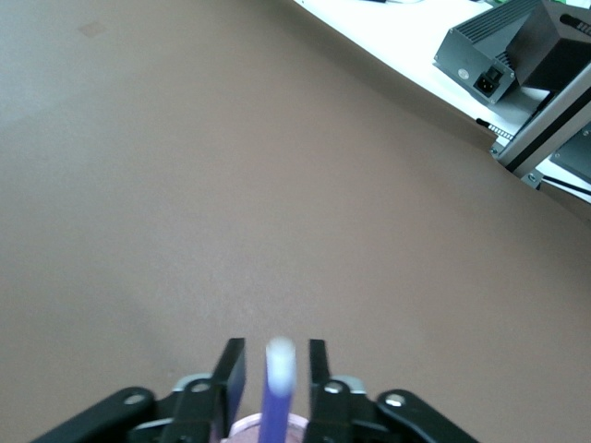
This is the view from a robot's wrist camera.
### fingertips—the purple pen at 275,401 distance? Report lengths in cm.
2.5 centimeters

